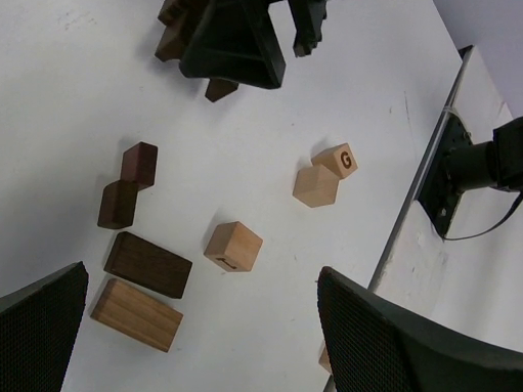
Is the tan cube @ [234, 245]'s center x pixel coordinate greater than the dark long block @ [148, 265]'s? yes
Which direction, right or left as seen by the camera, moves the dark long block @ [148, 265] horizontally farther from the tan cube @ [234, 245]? left
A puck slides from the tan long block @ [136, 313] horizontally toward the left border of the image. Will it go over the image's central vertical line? no
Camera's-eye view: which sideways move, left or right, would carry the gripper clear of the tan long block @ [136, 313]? right
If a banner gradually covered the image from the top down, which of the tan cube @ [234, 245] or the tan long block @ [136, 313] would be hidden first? the tan cube
